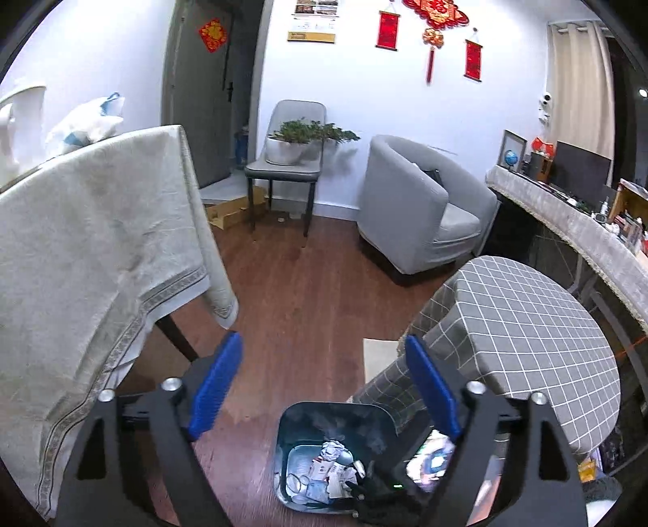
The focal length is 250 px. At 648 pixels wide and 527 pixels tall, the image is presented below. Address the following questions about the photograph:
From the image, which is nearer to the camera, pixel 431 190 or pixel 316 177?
pixel 431 190

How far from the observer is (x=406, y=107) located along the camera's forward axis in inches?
52.46

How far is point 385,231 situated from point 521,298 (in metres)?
0.878

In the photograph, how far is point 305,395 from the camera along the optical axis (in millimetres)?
711

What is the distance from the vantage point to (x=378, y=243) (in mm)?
1274

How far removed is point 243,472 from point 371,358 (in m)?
0.589

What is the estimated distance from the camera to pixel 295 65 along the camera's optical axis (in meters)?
1.233

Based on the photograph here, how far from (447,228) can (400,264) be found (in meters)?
0.292

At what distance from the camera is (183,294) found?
1.222 ft

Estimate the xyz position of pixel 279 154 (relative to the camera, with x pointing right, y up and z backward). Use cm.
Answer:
(-23.5, 63.3, -126.4)

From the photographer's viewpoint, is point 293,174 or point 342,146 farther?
point 342,146

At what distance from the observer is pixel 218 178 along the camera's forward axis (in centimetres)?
239.8

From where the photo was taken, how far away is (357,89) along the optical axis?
130.5 centimetres

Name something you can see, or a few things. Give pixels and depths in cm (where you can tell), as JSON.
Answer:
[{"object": "grey armchair", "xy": [417, 203], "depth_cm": 98.4}, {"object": "grey checked table", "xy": [519, 333], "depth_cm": 29.3}, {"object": "plant", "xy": [290, 150], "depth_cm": 125.6}, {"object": "beige cloth", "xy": [93, 251]}]

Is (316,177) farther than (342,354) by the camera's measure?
Yes

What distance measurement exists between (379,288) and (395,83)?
132.0cm

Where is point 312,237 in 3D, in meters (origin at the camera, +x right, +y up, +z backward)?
(-0.059, 0.197, -1.557)

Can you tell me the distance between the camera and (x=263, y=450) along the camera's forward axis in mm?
541
